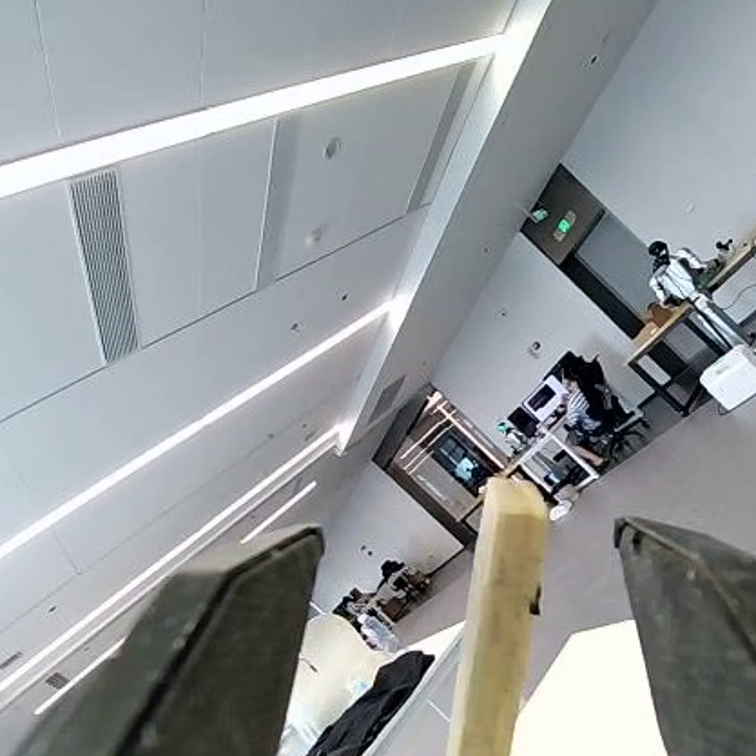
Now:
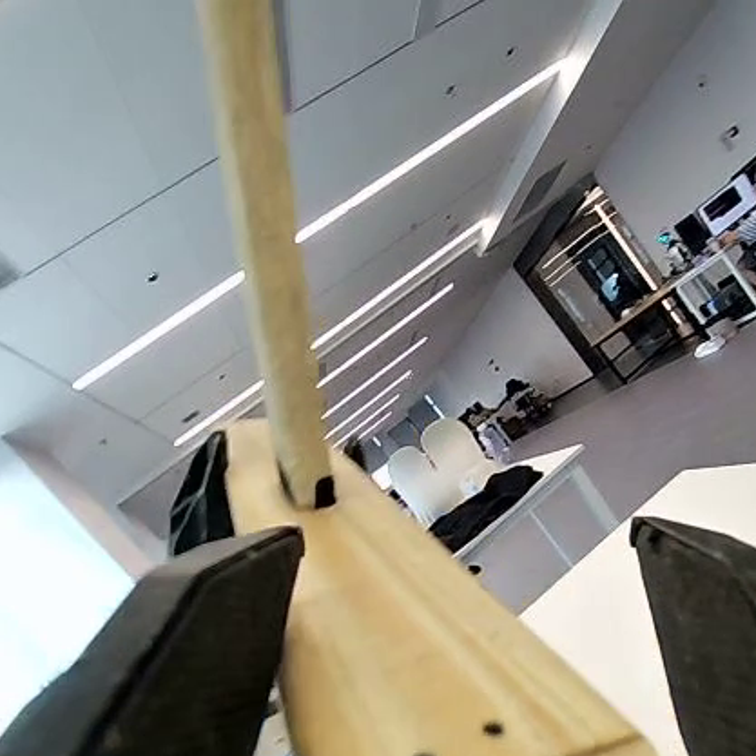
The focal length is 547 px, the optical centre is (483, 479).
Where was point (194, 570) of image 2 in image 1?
on the gripper
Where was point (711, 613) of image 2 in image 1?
on the gripper
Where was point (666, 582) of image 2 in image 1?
on the gripper
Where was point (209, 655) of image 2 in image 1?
on the gripper
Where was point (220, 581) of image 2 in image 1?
on the gripper
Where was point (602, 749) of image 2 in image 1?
out of view
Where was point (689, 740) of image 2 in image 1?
on the gripper
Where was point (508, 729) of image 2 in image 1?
out of view
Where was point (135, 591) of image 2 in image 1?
on the gripper
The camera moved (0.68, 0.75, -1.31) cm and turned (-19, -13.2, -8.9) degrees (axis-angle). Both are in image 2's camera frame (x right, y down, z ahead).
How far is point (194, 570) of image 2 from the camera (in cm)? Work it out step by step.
In image 1: it moves with the camera, so can't triangulate
Estimated depth ~ 7.0 cm
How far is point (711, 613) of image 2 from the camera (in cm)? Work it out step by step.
In image 1: it moves with the camera, so can't triangulate
Estimated depth ~ 7.5 cm
